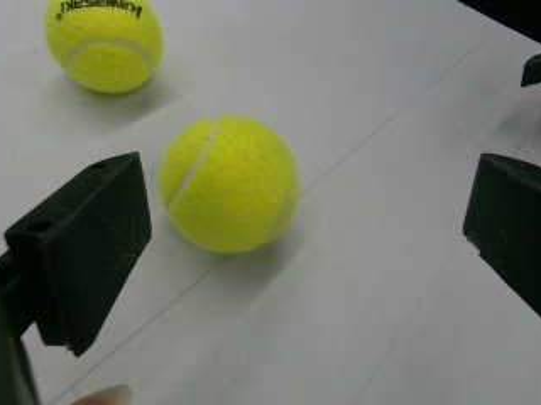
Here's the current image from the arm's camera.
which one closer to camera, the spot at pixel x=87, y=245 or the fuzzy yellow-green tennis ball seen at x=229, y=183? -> the spot at pixel x=87, y=245
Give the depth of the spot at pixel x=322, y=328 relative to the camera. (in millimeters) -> 182 mm
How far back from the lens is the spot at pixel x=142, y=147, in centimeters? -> 23.0 cm
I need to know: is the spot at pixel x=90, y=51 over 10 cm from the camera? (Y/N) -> Y
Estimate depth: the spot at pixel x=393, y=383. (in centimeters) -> 17.3 cm
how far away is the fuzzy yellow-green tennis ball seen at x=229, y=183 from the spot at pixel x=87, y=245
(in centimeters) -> 8.2 cm
